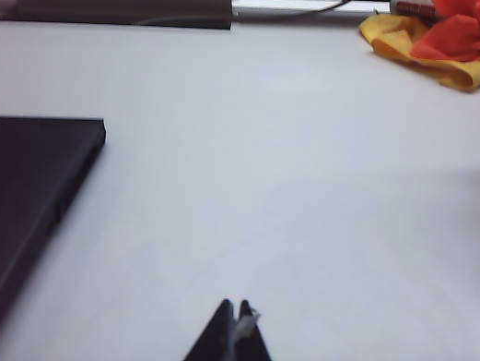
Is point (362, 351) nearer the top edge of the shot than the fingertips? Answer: no
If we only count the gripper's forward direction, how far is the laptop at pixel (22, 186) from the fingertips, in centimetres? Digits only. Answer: 17.0
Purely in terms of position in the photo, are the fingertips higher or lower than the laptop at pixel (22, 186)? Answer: lower
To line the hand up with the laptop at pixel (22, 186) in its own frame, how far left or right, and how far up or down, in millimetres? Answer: left 171 / down 103
